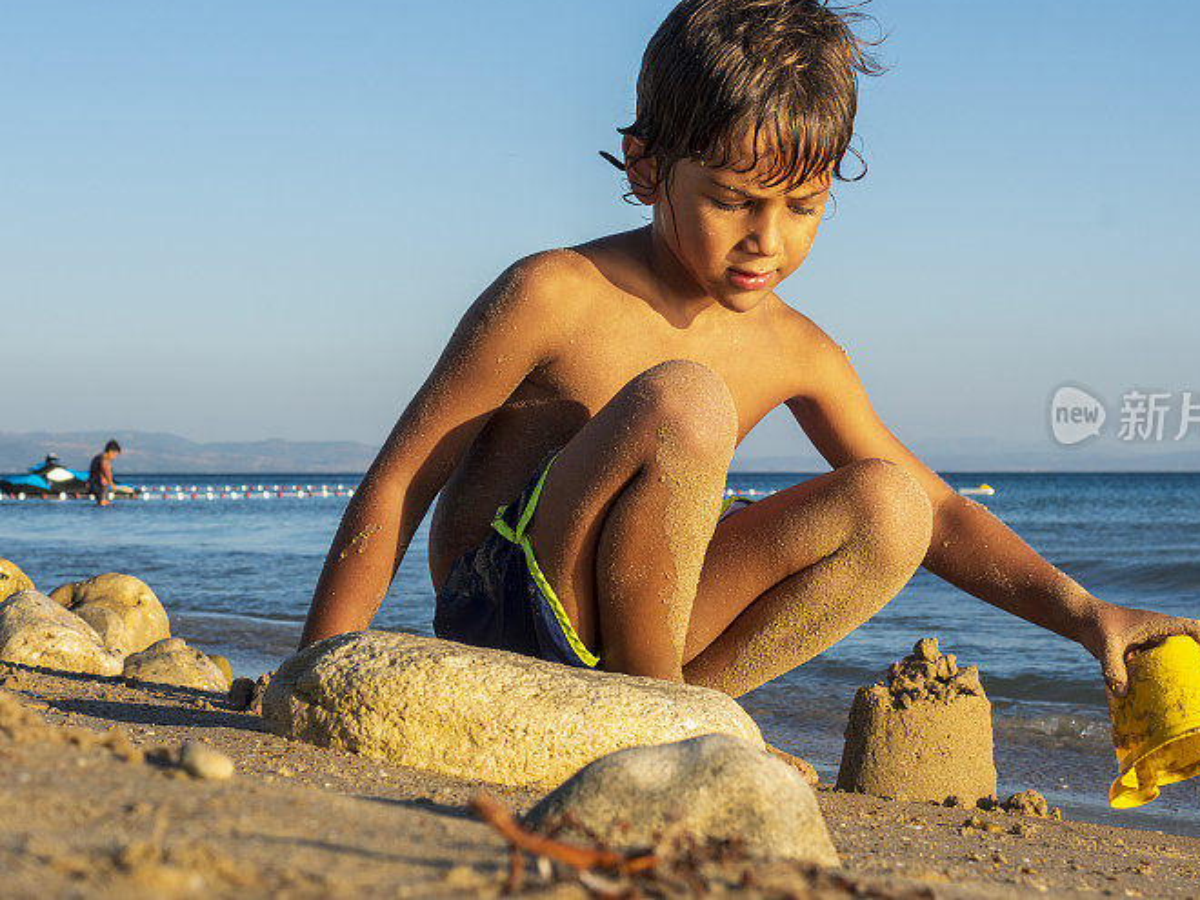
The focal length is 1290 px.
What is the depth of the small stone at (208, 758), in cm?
160.4
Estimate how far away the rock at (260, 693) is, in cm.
333.4
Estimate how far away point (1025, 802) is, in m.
3.57
